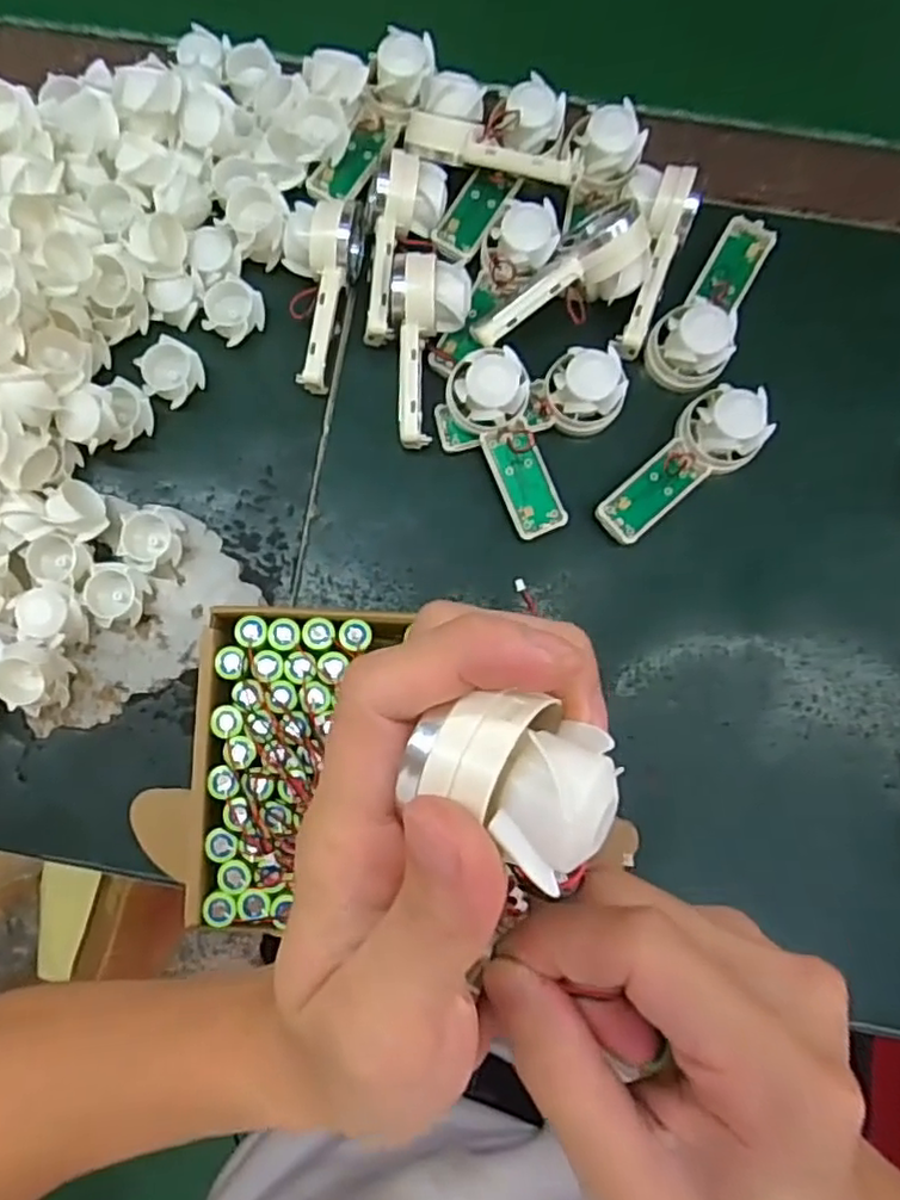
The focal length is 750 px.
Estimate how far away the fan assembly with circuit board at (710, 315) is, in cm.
37.3
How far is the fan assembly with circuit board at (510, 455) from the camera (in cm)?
36.5
